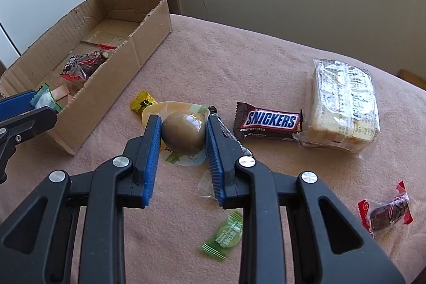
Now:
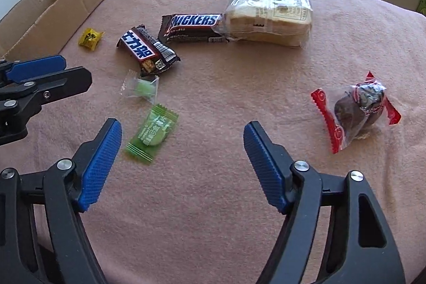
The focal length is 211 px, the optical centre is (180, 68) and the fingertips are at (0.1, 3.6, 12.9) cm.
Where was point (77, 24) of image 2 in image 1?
[128, 80]
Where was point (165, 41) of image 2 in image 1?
[242, 137]
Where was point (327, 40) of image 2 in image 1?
[377, 144]
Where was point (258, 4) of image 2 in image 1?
[341, 121]
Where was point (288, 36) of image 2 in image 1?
[354, 150]
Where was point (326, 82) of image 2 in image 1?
[369, 189]
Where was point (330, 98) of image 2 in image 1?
[371, 209]
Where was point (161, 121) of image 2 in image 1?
[238, 227]
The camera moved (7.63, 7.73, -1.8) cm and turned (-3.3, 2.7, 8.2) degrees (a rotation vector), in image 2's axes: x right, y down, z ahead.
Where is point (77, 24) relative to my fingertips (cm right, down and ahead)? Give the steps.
Same point in image 1: (128, 80)
Lens distortion: too large to triangulate
Estimated depth ≈ 28.6 cm
Right of the camera ≈ -15.5 cm
Down from the camera ≈ -6.7 cm
From the fingertips = (right, down, depth) - fingertips = (-15.5, -6.7, 28.6) - (0.1, 3.6, 12.9) = (-15.6, -10.3, 15.7) cm
Is that point where the fingertips would close? no
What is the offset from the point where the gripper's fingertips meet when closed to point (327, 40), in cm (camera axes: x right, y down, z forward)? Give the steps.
Same point in image 1: (377, 144)
Lens distortion: too large to triangulate
Estimated depth ≈ 18.6 cm
Right of the camera ≈ 16.0 cm
Down from the camera ≈ -3.0 cm
From the fingertips = (right, down, depth) - fingertips = (16.0, -3.0, 18.6) - (0.1, 3.6, 12.9) = (15.9, -6.6, 5.7) cm
Is that point where the fingertips would close? no
